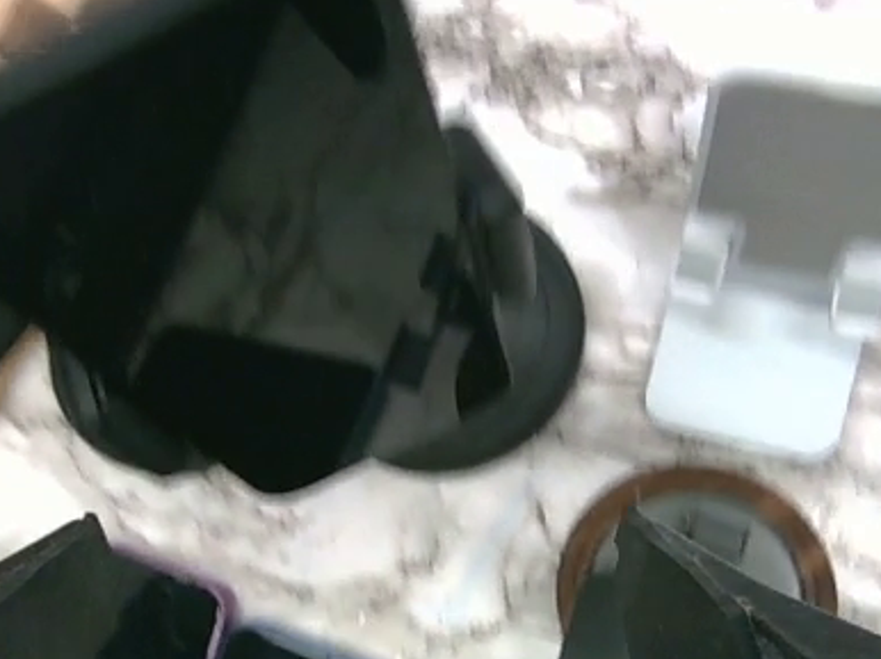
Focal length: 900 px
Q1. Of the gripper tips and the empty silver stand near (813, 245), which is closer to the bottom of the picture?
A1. the gripper tips

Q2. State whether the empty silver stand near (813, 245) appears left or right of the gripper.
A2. right

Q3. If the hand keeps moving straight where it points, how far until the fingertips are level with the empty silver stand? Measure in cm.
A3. around 13.0 centimetres

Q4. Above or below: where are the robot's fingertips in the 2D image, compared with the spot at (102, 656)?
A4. above

